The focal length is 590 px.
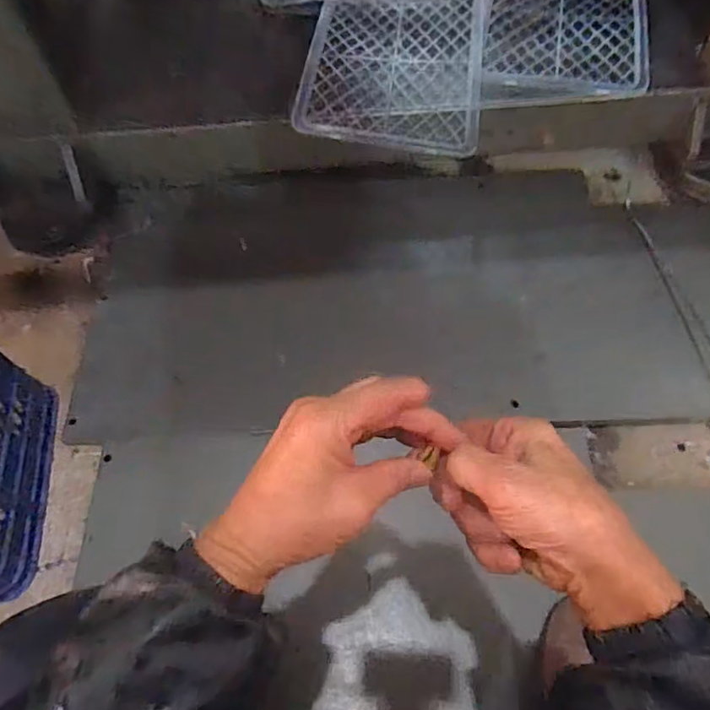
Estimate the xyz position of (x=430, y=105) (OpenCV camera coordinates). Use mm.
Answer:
(131, -429, 996)

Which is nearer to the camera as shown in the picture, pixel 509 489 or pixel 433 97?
pixel 509 489

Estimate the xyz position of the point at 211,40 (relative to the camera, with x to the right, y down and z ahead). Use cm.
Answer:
(-28.0, -61.6, 115.4)

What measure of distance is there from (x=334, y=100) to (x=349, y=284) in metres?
0.314

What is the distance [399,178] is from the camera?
1066mm

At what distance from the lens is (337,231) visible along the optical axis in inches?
41.84

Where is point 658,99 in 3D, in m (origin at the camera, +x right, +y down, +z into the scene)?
(0.570, -0.480, 1.071)

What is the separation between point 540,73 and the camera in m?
1.037

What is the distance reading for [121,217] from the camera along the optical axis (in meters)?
1.092

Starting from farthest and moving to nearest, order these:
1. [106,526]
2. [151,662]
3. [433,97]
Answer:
1. [433,97]
2. [106,526]
3. [151,662]

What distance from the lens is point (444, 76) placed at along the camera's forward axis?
3.355 feet

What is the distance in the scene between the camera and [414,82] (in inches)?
40.28

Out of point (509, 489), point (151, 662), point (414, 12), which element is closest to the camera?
point (151, 662)

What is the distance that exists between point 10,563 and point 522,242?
3.127 ft

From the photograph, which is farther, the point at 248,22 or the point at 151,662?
the point at 248,22

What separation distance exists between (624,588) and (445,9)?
3.718 ft

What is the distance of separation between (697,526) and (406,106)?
80.0cm

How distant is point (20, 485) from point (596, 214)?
1.067 m

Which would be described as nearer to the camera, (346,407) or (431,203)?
(346,407)

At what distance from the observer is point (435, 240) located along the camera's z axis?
1070 mm

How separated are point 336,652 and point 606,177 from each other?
3.174ft

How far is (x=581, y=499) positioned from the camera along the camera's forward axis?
0.300 meters

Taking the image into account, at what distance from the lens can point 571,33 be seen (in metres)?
1.081
